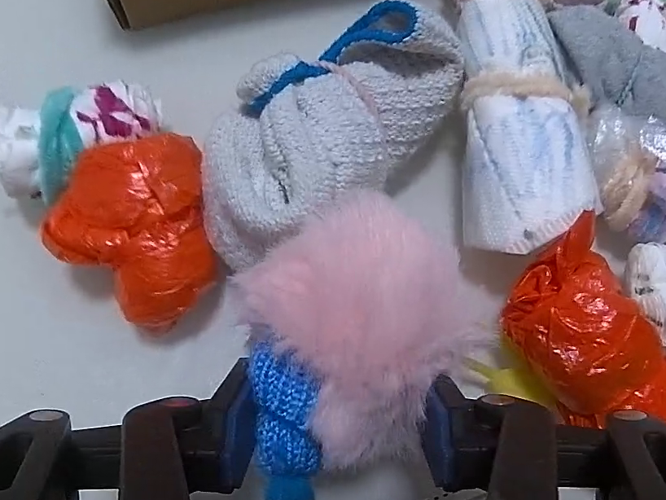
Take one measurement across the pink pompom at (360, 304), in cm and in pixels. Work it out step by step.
Actual span ~ 5.2 cm
Edge pixels: (312, 217), (423, 417)
Span in pixels = sqrt((423 - 312)**2 + (417 - 217)**2) = 229 px
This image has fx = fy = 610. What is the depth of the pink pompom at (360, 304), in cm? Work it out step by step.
Distance from the camera = focal length * actual span / span in pixels = 610 * 5.2 / 229 = 13.9 cm
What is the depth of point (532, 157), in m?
0.166
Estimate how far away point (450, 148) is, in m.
0.207
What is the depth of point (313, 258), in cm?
13.5
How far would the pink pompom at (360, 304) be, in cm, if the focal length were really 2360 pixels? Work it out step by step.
Distance from the camera = focal length * actual span / span in pixels = 2360 * 5.2 / 229 = 53.6 cm
